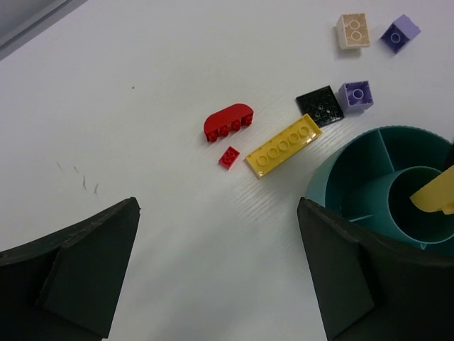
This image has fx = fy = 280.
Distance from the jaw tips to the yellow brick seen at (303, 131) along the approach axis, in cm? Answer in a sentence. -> Ignoring sideways offset, the yellow brick seen at (303, 131) is ahead of the fingertips along the gripper's pointing direction by 17.8 centimeters.
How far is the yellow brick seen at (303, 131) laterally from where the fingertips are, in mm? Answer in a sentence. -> The sideways correction needed to align the end effector with the yellow brick seen at (303, 131) is 100 millimeters to the right.
